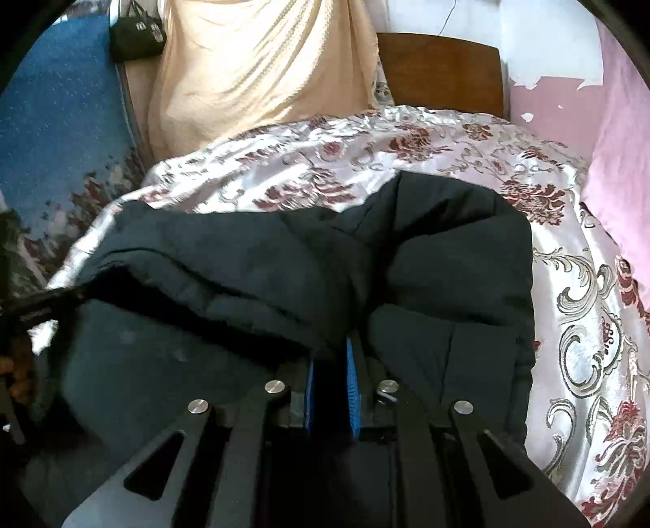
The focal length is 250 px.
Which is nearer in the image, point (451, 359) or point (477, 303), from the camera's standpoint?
point (451, 359)

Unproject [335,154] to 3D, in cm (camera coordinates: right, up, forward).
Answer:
(1.8, 24.7, 47.2)

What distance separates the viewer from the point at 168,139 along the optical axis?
2.957 feet

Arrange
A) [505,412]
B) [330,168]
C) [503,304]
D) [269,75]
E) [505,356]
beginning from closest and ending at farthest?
1. [505,412]
2. [505,356]
3. [503,304]
4. [330,168]
5. [269,75]

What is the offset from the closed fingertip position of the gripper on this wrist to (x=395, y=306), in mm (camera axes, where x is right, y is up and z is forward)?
(40, 17, 19)

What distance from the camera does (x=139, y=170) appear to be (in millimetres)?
903

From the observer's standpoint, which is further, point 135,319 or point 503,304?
point 503,304

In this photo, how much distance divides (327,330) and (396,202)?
119mm

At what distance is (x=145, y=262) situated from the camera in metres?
0.109

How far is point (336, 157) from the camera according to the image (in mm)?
469

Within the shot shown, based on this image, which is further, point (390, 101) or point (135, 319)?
point (390, 101)

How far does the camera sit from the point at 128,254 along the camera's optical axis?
0.111 meters

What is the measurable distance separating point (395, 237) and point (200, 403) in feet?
0.544

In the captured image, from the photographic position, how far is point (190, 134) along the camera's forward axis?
2.825 ft

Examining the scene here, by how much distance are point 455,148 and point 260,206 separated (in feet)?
1.516

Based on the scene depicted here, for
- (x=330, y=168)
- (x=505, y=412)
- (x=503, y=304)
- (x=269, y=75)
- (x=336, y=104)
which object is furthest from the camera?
(x=336, y=104)

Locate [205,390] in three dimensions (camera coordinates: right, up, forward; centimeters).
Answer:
(-5.5, -5.3, 9.6)

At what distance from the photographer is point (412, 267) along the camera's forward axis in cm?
16.8

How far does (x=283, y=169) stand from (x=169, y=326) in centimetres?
40.1

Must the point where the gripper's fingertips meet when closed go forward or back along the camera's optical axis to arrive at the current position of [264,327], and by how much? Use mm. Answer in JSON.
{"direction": "back", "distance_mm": 22}

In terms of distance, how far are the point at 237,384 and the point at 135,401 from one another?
58mm

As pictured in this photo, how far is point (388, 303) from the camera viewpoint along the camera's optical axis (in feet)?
0.519

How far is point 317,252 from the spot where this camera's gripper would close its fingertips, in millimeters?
53

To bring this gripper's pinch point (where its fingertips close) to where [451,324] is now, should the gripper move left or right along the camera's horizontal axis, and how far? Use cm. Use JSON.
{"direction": "right", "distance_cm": 7.5}

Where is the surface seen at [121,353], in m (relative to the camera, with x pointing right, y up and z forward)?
(-0.114, -0.044, 0.100)

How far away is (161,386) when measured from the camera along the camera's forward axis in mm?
93

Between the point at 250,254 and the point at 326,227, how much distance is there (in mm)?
63
